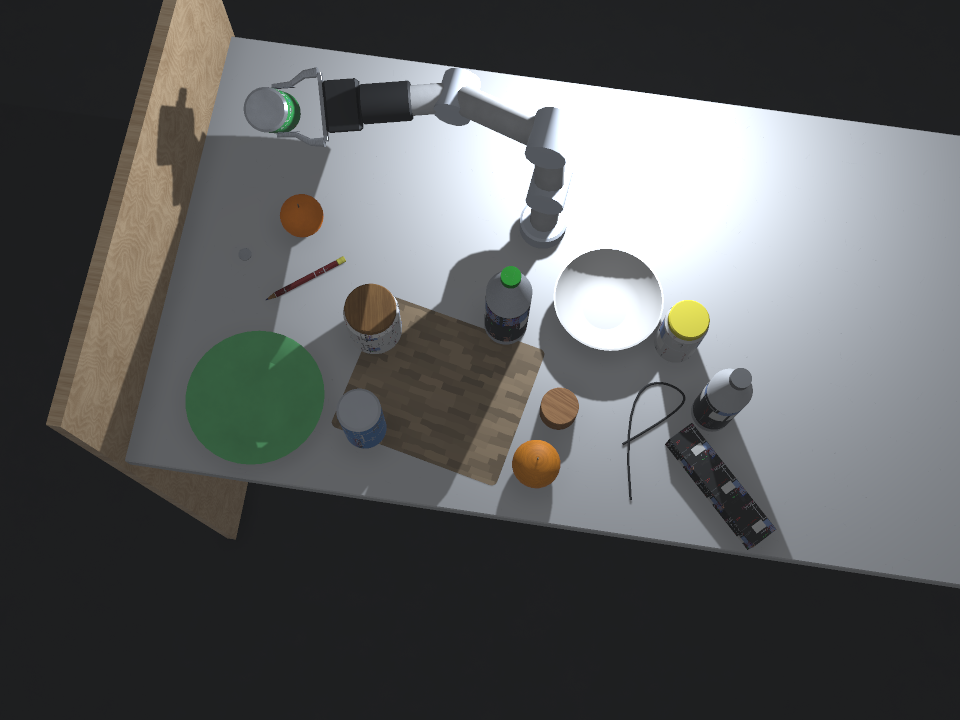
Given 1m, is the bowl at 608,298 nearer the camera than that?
no

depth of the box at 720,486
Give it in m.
around 1.62m

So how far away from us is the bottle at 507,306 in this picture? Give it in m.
around 1.57m

